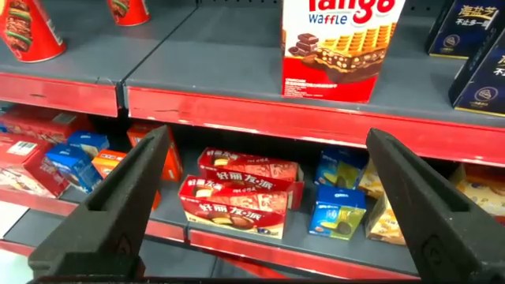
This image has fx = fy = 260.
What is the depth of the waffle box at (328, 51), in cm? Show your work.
Physical size ≈ 9.8 cm
Opposite edges: (285, 51), (386, 51)
Size in pixels = 386 - 285 = 101 px
Depth = focal length · physical size / size in pixels = 260 · 9.8 / 101 = 25.2 cm
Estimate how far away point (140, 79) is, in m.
0.33
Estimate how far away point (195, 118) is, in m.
0.31
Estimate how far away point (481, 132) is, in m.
0.27
